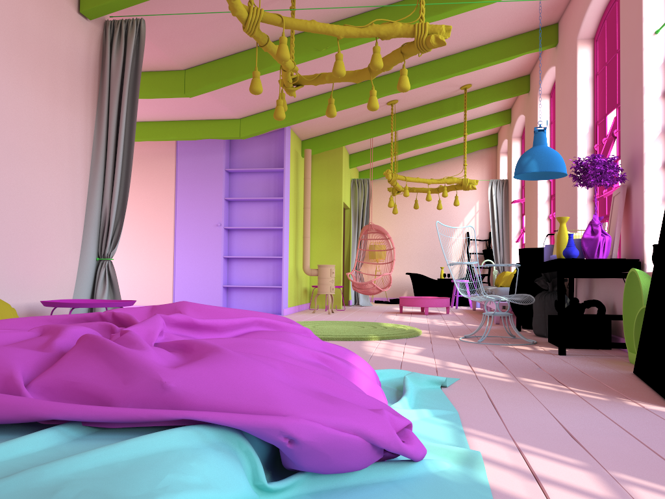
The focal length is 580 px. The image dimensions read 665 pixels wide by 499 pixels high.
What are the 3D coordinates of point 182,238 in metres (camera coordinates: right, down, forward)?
(-2.43, -0.28, 9.36)

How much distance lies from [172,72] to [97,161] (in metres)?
2.24

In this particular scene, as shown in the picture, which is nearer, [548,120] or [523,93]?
[548,120]

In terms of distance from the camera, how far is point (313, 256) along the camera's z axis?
11275 millimetres

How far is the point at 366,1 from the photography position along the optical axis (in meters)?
5.97

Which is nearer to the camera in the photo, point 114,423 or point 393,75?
point 114,423

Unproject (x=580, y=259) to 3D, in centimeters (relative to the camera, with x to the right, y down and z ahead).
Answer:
(209, 3, 484)

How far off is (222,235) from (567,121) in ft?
17.5

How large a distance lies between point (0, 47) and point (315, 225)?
7878 mm

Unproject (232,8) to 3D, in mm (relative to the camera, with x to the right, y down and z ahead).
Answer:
(-673, -1675, 3891)

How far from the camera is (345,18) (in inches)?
245

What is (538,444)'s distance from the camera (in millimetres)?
2238

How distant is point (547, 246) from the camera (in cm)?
603

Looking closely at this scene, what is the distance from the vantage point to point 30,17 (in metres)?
3.93

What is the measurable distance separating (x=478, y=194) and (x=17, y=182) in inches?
462

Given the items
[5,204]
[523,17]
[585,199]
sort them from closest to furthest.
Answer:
[5,204] → [585,199] → [523,17]

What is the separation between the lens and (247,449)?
1.57 metres

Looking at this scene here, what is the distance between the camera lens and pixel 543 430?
2.44m

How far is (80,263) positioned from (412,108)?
23.2 feet

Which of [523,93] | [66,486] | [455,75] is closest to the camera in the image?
[66,486]

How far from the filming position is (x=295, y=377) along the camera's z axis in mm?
1893

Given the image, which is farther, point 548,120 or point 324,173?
point 324,173

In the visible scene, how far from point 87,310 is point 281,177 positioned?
5284mm
